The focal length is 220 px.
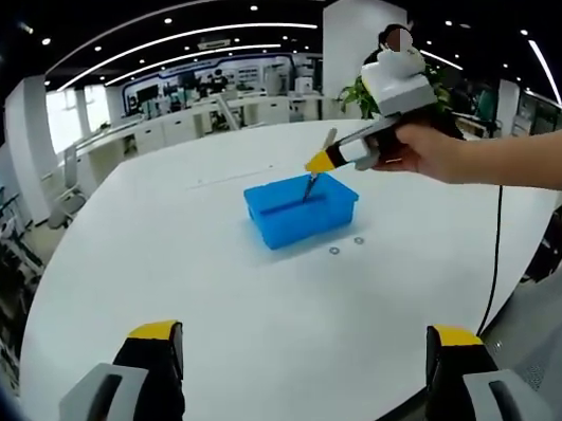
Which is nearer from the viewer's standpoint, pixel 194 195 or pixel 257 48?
pixel 194 195

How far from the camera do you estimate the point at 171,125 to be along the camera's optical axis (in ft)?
7.30

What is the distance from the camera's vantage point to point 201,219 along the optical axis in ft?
1.39

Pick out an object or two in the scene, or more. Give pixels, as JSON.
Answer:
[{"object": "tweezers", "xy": [311, 184]}]

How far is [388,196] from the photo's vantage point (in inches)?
17.58

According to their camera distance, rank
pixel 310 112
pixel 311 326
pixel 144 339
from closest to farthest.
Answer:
1. pixel 144 339
2. pixel 311 326
3. pixel 310 112

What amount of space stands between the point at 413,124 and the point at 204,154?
721mm

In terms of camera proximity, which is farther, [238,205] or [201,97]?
[201,97]

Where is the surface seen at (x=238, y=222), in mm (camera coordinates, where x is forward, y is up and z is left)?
(406, -22, 78)

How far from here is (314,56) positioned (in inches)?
172.46

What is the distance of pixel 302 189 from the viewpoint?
43.2cm

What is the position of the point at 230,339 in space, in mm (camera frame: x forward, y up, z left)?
(219, -144, 61)

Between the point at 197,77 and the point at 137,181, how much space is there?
4.86 m

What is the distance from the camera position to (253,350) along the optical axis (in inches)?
8.10

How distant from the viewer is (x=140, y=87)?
409.6 centimetres

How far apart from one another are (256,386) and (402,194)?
0.47 metres

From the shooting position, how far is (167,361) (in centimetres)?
6.7

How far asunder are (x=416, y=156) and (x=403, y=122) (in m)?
0.05
